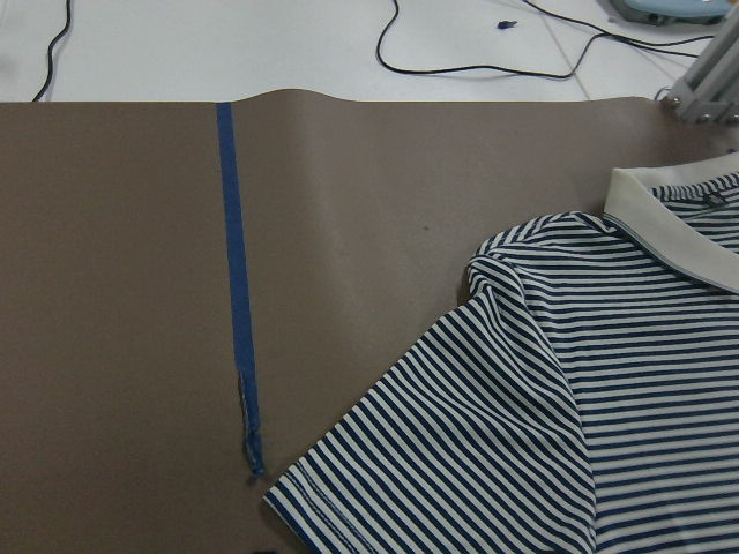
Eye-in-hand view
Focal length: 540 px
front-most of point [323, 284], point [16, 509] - point [16, 509]
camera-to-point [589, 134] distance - 0.424 meters
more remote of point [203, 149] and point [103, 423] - point [203, 149]
